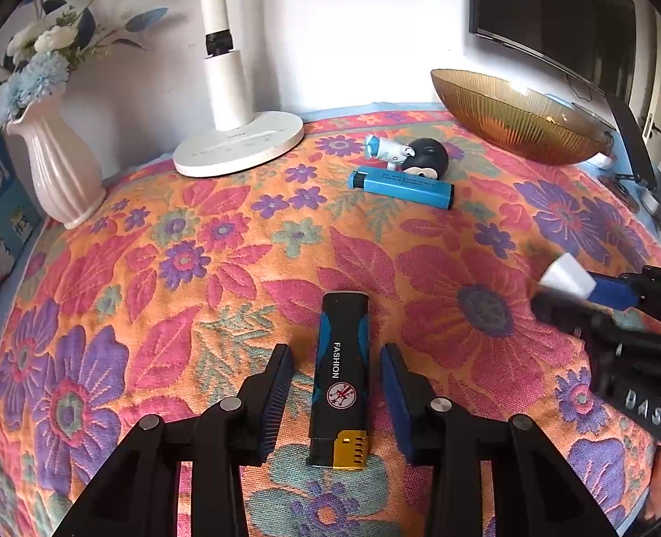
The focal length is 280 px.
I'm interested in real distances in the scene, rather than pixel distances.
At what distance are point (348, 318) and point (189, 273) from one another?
107 millimetres

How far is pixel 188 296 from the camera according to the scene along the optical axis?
0.488 feet

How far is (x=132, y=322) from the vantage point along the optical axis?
0.446 feet

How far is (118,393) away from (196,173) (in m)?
0.209

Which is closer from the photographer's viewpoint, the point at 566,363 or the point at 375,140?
the point at 566,363

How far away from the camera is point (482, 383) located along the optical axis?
0.346ft

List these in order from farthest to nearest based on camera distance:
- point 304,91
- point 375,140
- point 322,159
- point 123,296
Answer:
point 304,91
point 322,159
point 375,140
point 123,296

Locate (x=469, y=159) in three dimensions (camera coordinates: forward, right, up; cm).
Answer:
(24.9, 14.3, 11.5)

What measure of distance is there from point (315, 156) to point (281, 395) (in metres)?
0.220

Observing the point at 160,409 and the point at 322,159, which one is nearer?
the point at 160,409

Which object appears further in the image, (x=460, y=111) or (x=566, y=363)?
(x=460, y=111)

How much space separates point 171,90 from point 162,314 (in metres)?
0.342

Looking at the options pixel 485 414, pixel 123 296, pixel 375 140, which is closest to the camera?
pixel 485 414

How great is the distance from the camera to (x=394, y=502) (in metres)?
0.076

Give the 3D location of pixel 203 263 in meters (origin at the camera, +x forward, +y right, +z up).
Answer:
(0.167, -0.082, 0.004)

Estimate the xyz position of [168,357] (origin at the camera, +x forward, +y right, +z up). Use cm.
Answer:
(12.3, -8.5, -4.5)

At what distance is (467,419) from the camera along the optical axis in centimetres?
6.6

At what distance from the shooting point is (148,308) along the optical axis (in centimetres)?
14.3

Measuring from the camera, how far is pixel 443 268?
0.153m

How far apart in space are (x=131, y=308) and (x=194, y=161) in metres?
0.169

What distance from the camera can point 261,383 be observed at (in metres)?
0.088

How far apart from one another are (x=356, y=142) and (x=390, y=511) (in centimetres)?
30.2

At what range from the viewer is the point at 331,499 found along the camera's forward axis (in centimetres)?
7.9
